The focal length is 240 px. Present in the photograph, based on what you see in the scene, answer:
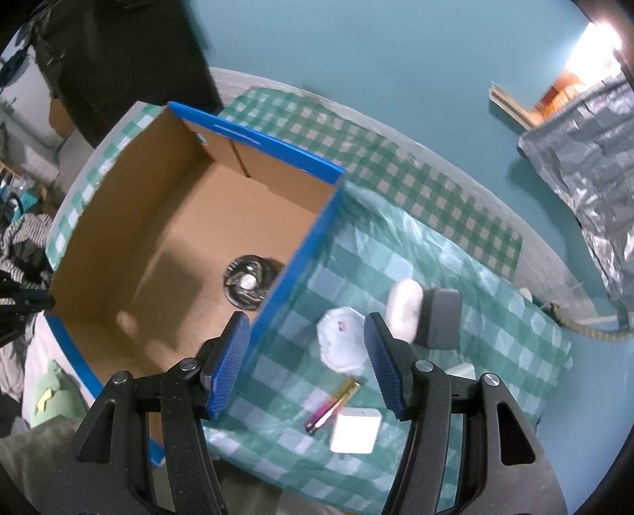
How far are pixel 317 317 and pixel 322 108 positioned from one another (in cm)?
71.8

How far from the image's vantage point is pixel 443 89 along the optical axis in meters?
0.415

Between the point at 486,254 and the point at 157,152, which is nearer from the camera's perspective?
the point at 157,152

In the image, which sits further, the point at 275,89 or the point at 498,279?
the point at 275,89

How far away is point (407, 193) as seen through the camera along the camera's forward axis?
645mm

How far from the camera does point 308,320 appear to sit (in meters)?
0.258

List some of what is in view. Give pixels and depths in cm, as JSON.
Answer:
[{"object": "white octagonal dish", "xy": [341, 341], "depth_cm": 23.3}, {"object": "checked cloth", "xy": [495, 329], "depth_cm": 24.2}, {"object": "pen", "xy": [331, 408], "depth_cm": 21.7}]

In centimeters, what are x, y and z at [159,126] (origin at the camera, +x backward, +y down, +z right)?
(-21.4, -14.9, -17.0)

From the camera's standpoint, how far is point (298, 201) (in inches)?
10.77

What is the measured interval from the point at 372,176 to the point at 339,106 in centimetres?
27.3

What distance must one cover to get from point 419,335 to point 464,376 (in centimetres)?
8.1

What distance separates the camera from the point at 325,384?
241 millimetres

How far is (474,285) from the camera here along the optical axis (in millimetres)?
258

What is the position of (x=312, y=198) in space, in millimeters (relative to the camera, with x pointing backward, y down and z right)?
(-247, -60, 5)

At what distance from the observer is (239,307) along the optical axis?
23.8cm

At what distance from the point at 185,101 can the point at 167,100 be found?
100 millimetres

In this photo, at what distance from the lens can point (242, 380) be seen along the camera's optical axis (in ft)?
0.796

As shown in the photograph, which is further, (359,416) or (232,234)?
(232,234)
